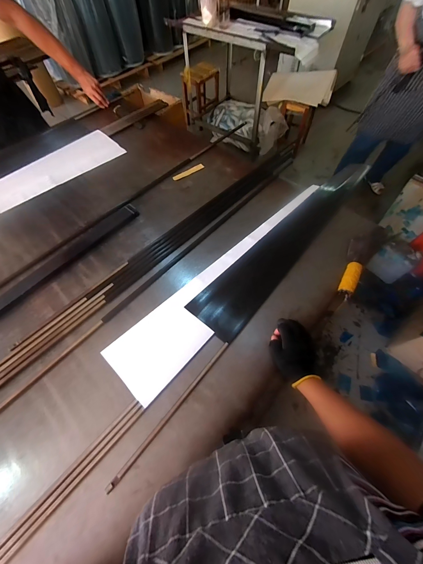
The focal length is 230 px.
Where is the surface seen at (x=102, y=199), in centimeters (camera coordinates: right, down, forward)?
(-42.5, -32.4, 88.3)

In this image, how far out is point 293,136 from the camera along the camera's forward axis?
2056 mm

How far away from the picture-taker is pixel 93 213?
845mm

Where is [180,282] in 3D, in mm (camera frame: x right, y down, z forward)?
(-94, 3, 682)

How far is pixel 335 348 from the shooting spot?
1.289 meters

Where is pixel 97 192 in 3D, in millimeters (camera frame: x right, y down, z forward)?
(-450, -352, 891)

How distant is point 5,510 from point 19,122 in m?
1.537

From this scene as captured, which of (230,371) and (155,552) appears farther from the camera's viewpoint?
(230,371)

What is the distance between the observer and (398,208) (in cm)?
121.7

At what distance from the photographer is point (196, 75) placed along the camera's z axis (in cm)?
208.1

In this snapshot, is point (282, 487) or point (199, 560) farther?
point (282, 487)

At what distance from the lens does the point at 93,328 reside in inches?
24.44

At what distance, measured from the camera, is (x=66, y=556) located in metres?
0.433

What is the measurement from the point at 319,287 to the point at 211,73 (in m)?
2.377

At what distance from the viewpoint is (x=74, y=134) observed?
1197 millimetres

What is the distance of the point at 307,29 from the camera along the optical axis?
140.4 centimetres

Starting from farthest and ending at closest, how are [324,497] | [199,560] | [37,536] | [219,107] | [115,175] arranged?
1. [219,107]
2. [115,175]
3. [37,536]
4. [324,497]
5. [199,560]

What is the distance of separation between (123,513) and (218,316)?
0.445m

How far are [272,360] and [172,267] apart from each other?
1.272 ft

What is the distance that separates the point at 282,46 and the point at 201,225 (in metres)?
1.458

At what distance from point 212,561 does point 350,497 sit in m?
0.132

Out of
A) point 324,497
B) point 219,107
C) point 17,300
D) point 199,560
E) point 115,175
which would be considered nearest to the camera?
point 199,560

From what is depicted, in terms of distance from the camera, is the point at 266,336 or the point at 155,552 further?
the point at 266,336
